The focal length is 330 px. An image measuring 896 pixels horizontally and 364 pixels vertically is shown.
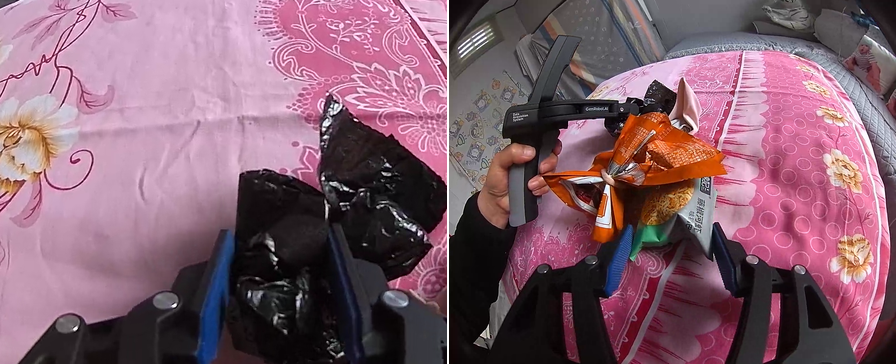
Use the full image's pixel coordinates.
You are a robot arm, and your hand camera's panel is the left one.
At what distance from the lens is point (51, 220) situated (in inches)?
6.32

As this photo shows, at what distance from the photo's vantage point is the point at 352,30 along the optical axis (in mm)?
219

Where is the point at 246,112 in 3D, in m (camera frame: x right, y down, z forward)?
(0.013, -0.040, 0.186)

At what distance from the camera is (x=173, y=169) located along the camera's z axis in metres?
0.171

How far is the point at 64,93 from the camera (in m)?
0.207

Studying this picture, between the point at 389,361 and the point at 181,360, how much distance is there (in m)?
0.046

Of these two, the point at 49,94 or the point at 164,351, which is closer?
the point at 164,351

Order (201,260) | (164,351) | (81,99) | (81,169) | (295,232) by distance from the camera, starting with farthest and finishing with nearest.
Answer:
(81,99)
(81,169)
(201,260)
(295,232)
(164,351)

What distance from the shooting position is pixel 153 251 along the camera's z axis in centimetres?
15.0

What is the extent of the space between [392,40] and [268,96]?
11.6 centimetres

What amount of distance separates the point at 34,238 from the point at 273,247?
13.0cm

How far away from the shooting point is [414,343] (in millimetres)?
55

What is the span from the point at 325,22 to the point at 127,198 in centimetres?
19.1

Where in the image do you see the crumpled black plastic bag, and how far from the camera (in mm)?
[294,243], 104 mm

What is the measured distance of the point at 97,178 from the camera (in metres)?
0.171

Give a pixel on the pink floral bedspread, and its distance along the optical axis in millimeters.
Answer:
[118,114], 193 millimeters

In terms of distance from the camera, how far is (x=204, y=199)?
0.527 feet

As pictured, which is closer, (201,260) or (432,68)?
(201,260)

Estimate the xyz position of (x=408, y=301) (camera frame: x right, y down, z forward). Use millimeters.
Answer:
(44, 30, 68)
